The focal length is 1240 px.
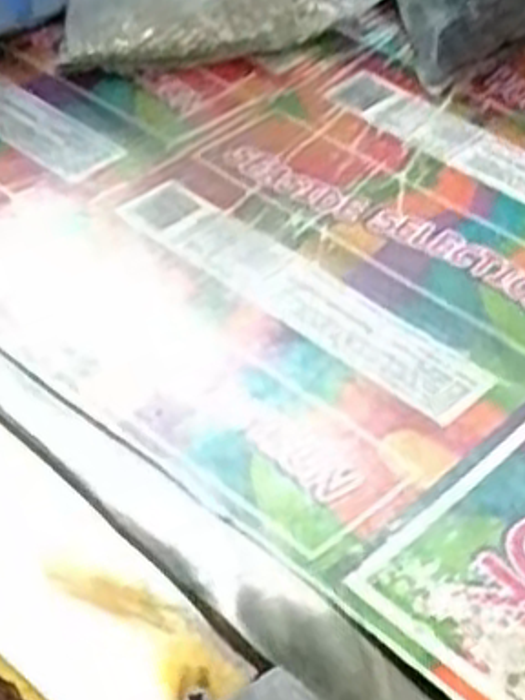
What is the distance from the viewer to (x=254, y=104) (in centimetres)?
50.6

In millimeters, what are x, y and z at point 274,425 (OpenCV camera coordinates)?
(4, 23, 378)

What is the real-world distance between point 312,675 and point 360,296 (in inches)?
6.08

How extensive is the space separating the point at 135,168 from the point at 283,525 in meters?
0.18

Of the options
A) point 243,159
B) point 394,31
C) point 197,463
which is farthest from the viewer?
point 394,31

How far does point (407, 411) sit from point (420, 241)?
0.278 ft

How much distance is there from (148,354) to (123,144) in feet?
0.39

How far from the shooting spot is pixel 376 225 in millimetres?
454

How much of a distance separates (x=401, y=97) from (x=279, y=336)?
0.506ft

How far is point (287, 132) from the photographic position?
1.616 ft

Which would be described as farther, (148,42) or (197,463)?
(148,42)

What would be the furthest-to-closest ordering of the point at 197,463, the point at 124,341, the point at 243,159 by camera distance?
the point at 243,159 → the point at 124,341 → the point at 197,463

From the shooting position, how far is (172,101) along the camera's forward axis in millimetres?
509

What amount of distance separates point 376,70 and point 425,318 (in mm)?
165

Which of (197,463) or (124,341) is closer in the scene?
(197,463)

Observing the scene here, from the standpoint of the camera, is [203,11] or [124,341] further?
[203,11]

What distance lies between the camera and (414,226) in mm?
453

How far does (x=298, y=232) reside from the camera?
1.470ft

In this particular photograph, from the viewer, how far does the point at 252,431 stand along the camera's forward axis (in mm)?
375

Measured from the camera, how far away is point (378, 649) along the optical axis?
323 millimetres

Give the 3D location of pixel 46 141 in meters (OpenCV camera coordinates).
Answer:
(-0.084, -0.081, 0.484)

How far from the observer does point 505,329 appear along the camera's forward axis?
0.41 m

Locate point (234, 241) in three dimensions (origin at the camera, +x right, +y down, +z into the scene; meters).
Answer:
(-0.010, -0.039, 0.445)
